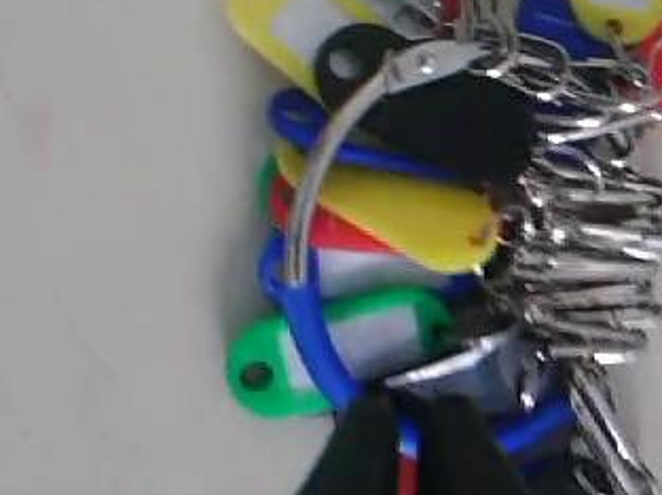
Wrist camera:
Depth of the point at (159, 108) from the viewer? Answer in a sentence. The point at (159, 108) has a depth from the camera of 21.0 cm.
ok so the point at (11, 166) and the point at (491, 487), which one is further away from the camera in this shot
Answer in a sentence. Of the point at (11, 166) and the point at (491, 487), the more remote from the camera is the point at (11, 166).
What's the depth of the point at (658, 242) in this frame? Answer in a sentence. The distance from the camera to the point at (658, 242) is 22.1 cm.
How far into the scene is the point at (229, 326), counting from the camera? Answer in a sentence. The camera sees the point at (229, 326) at a depth of 21.7 cm.
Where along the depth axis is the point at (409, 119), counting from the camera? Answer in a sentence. The depth of the point at (409, 119) is 20.1 cm.
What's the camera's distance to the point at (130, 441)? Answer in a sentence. The estimated depth of the point at (130, 441) from the camera is 21.5 cm.
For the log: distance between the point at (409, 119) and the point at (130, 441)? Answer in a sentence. The segment joining the point at (409, 119) and the point at (130, 441) has a length of 8.5 cm.
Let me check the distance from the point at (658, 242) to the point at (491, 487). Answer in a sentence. Taking depth into account, the point at (658, 242) and the point at (491, 487) are 14.1 cm apart.
